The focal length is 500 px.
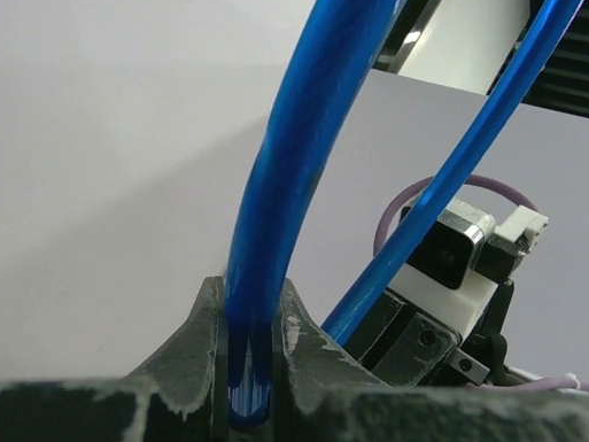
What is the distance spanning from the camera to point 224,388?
0.09 metres

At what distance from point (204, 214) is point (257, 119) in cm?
22.7

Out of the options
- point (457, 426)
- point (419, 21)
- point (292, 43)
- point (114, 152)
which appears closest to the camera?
point (457, 426)

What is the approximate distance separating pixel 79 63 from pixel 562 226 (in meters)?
0.85

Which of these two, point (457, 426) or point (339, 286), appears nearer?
point (457, 426)

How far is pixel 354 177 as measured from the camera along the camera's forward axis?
1.11 meters

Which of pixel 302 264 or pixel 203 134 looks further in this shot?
pixel 302 264

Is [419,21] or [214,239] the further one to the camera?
[419,21]

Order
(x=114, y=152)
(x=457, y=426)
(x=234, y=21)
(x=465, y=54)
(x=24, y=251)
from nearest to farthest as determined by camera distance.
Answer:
(x=457, y=426) → (x=24, y=251) → (x=114, y=152) → (x=234, y=21) → (x=465, y=54)

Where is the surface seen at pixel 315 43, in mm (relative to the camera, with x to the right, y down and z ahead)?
(3, -30, 83)

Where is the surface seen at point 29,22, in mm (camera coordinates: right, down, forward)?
(-350, -262, 628)

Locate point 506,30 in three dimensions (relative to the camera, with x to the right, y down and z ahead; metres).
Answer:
(1.359, -1.226, 3.286)

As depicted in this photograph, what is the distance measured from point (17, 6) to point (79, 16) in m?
0.09

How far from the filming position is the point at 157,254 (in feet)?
3.17

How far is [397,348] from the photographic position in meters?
0.25

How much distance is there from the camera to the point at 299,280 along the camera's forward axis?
1.07 m

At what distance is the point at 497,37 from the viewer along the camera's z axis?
3.22 meters

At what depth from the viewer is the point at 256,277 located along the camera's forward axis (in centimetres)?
10.3

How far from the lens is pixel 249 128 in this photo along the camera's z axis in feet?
3.41

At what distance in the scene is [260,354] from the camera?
11.2cm

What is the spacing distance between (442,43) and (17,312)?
8.302 ft

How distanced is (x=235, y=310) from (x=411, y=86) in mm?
1142

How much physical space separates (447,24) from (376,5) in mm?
2863
